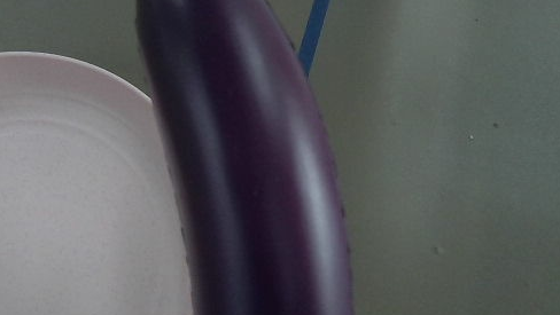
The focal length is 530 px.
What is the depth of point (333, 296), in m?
0.086
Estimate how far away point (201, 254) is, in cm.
9.1
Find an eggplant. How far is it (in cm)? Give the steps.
Location: (245, 139)
Opposite edges: (174, 186), (332, 155)
Size in pixels = sqrt((332 - 174)^2 + (186 - 155)^2) = 161 px
Actual size: about 2.9 cm
Distance from the camera = focal length * actual size / size in pixels = 530 * 2.9 / 161 = 9.5 cm
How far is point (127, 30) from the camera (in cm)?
33.7
